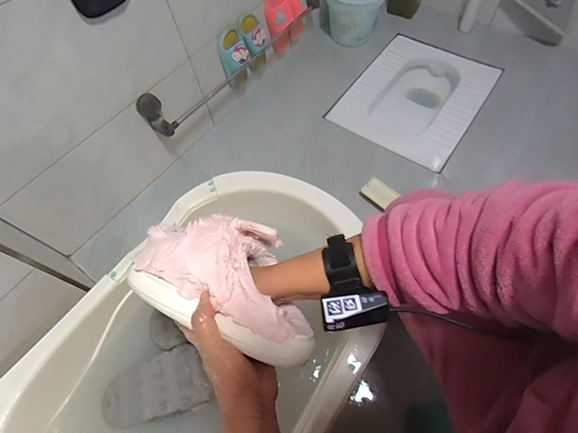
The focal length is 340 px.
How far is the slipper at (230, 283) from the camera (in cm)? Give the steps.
Edges: (134, 260), (314, 341)
Actual size across the view: about 23.7 cm
Size in pixels = sqrt((314 - 134)^2 + (341 - 260)^2) = 197 px
Depth = focal length * actual size / size in pixels = 340 * 23.7 / 197 = 40.9 cm
